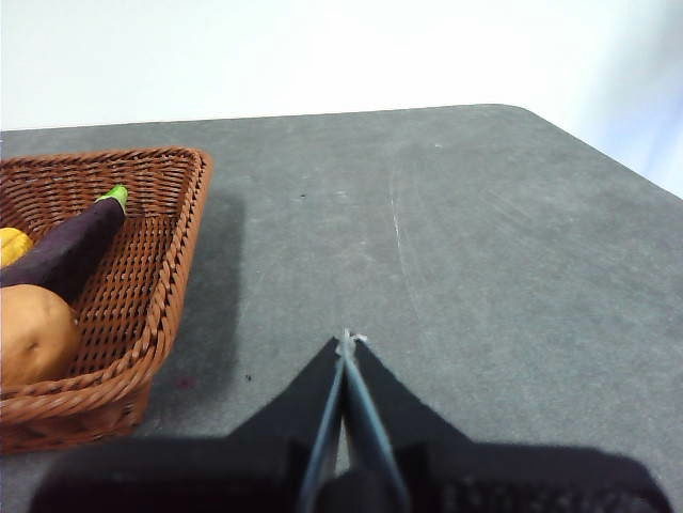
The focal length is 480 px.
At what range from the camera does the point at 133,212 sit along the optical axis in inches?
17.05

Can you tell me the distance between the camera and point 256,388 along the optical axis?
0.930ft

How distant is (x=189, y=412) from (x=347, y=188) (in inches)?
12.23

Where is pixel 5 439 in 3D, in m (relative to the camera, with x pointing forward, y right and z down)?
(0.227, -0.163, 0.088)

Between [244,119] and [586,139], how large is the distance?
1.912ft

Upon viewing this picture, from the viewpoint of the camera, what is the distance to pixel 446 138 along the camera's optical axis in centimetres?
66.1

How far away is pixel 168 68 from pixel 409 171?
0.376 m

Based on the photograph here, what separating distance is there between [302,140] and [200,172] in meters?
0.277

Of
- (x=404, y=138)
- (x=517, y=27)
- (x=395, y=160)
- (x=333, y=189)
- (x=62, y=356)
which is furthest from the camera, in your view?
(x=517, y=27)

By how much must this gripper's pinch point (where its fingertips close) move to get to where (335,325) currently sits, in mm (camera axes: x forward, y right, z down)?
(198, -10, 23)

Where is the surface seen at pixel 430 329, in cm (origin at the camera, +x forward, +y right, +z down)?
(32.8, 5.5, 5.1)

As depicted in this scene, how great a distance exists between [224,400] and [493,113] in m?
0.649

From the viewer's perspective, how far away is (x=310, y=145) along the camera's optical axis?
0.635 meters

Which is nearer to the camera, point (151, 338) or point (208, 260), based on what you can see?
point (151, 338)

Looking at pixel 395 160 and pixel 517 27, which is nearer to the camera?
pixel 395 160

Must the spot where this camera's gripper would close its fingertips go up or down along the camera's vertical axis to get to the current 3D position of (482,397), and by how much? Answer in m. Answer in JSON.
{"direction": "down", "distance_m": 0.056}

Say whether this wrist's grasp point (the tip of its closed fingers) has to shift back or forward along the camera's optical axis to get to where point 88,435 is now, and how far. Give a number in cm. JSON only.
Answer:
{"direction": "forward", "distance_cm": 10.1}

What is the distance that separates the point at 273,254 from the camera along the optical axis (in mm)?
408

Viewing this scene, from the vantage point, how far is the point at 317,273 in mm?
385

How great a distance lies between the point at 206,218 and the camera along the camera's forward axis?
18.21 inches

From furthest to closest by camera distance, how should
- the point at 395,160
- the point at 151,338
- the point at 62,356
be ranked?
the point at 395,160 > the point at 62,356 > the point at 151,338

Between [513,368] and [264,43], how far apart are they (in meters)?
0.566

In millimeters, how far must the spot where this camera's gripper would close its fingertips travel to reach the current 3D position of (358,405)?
34

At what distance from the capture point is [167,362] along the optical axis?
0.300m

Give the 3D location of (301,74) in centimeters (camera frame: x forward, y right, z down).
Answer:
(70.5, -7.1, -26.4)

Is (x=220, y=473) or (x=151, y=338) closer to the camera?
(x=220, y=473)

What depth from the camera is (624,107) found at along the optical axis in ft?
2.697
